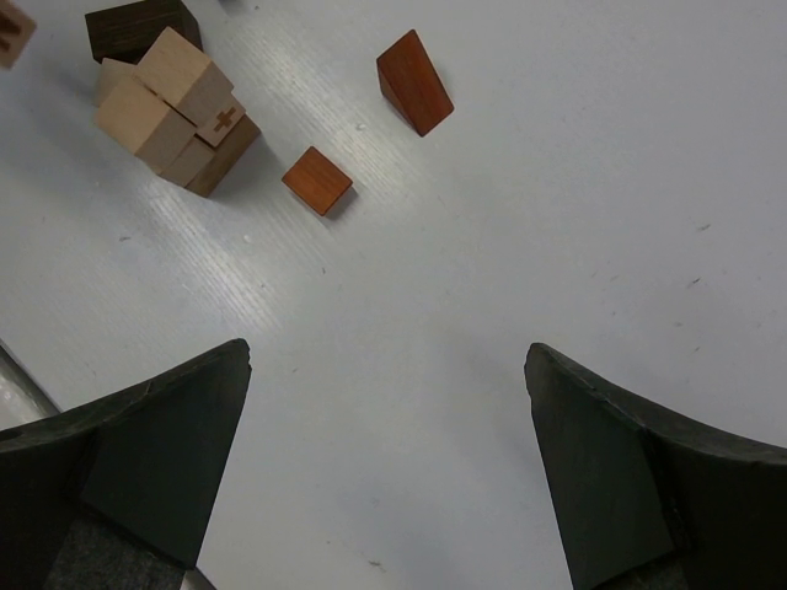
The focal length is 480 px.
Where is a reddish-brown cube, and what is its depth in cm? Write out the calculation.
Position in the image: (317, 181)
Edges: (295, 162), (337, 200)
Apparent size = sqrt((337 - 295)^2 + (200 - 162)^2) = 57 px
True size: about 3.6 cm
Depth = focal length * true size / apparent size = 480 * 3.6 / 57 = 30.3 cm
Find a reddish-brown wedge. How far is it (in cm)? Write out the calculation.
Position in the image: (413, 82)
Edges: (391, 46), (432, 129)
Apparent size = sqrt((432 - 391)^2 + (129 - 46)^2) = 93 px
True size: about 5.8 cm
Depth = focal length * true size / apparent size = 480 * 5.8 / 93 = 29.9 cm
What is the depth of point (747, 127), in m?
0.313
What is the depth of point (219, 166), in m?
0.309
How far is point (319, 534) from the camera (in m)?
0.316
